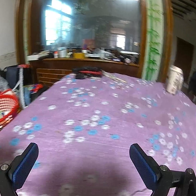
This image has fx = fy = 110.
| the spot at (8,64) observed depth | 117.8cm |
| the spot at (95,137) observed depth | 26.1cm |
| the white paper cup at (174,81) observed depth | 58.3cm |
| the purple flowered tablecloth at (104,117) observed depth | 33.9cm |
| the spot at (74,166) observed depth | 18.2cm |
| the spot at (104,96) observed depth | 47.0cm |
